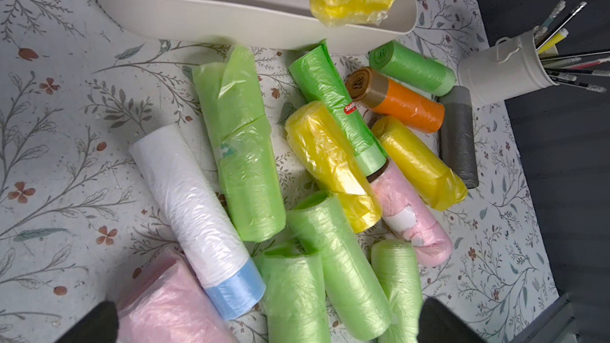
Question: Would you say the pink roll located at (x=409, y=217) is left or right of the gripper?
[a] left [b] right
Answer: b

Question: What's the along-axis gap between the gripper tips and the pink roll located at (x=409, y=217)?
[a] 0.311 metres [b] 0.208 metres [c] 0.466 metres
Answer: b

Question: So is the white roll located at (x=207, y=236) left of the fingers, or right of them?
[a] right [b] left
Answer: b

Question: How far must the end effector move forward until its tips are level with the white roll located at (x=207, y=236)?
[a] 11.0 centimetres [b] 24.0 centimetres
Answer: a

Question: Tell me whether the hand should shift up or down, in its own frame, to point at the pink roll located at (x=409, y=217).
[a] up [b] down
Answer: b

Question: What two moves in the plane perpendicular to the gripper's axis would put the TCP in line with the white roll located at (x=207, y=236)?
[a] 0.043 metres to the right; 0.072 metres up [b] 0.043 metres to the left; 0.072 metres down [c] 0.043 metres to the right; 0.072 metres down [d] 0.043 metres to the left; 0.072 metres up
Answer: b

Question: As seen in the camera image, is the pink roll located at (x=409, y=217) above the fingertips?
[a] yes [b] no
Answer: a

